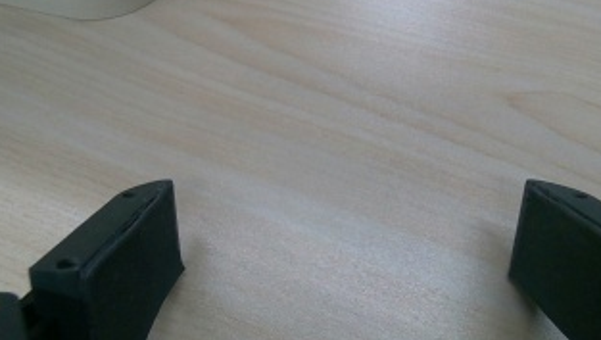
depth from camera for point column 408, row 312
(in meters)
0.096 meters
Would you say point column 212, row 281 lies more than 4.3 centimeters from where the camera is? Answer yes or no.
yes
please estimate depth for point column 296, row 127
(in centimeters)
12.0 centimeters
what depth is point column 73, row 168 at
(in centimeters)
11.6 centimeters
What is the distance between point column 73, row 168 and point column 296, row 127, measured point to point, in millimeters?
63 millimeters
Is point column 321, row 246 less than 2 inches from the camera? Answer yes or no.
no
